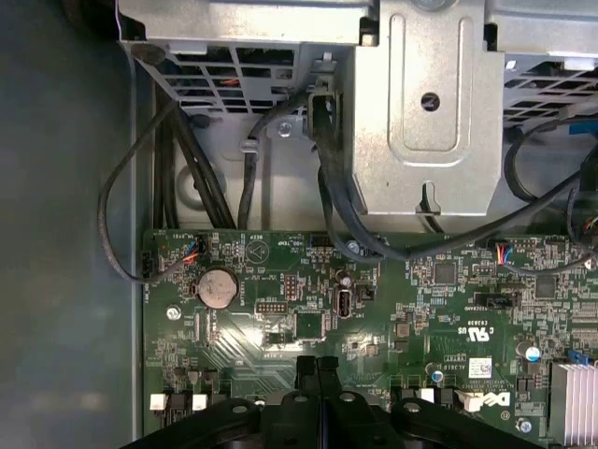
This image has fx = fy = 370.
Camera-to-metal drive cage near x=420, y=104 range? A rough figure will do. 116 mm
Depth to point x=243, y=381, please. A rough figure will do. 199 mm
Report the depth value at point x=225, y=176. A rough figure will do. 211 mm
